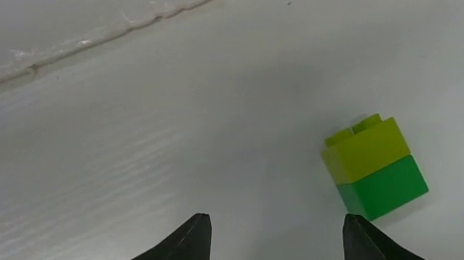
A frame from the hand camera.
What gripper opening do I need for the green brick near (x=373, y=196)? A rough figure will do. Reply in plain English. Side to side, the width of the green brick near (x=373, y=196) is about 18 mm.
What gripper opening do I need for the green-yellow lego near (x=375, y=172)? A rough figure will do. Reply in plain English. Side to side, the width of the green-yellow lego near (x=375, y=172) is about 37 mm.
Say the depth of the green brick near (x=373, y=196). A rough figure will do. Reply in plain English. Along the camera's viewing axis, the green brick near (x=373, y=196) is 184 mm out.
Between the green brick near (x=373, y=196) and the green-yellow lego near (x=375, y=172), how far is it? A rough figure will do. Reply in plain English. The distance from the green-yellow lego near (x=375, y=172) to the green brick near (x=373, y=196) is 11 mm.
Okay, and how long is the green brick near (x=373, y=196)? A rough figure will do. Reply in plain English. The maximum extent of the green brick near (x=373, y=196) is roughly 37 mm.
